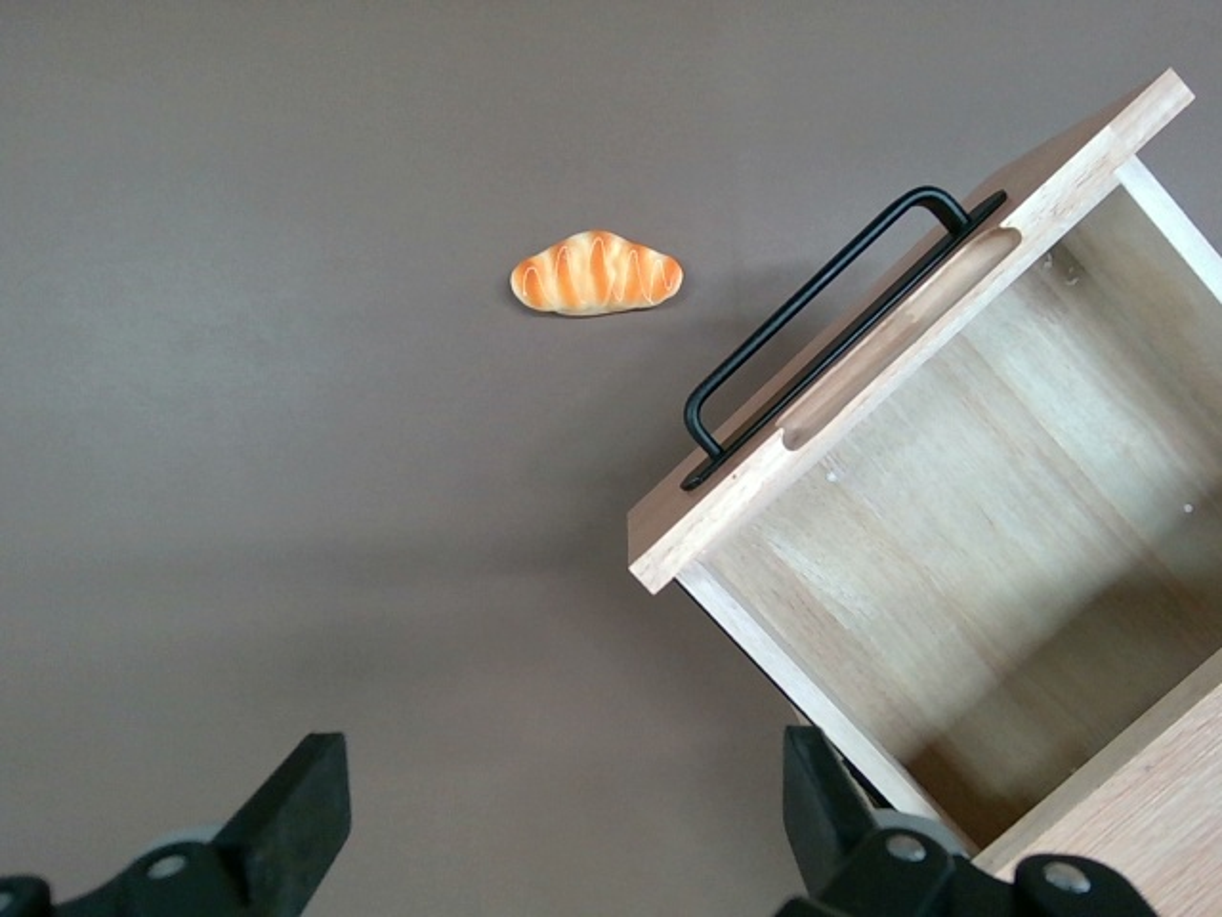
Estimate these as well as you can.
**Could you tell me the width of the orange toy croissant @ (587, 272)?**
~6.5 cm

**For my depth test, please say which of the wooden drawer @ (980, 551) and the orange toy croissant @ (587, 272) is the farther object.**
the orange toy croissant

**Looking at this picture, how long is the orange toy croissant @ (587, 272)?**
~13.6 cm

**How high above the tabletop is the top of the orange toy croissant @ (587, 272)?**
~2.4 cm

